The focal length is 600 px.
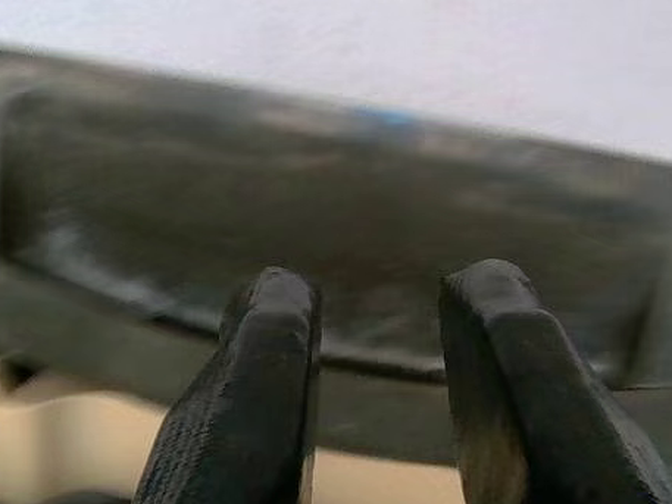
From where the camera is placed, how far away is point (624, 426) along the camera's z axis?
61 mm

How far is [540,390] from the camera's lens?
6.4cm

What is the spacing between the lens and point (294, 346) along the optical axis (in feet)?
0.229

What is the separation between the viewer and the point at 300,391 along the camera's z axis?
0.206 ft

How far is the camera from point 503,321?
0.238 feet

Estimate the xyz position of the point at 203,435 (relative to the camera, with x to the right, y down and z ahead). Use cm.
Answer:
(-1.3, 1.8, 5.9)

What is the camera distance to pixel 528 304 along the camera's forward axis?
0.247 feet

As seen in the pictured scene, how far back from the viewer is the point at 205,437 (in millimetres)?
59

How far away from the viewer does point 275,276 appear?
0.287ft

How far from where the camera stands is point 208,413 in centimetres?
6.1
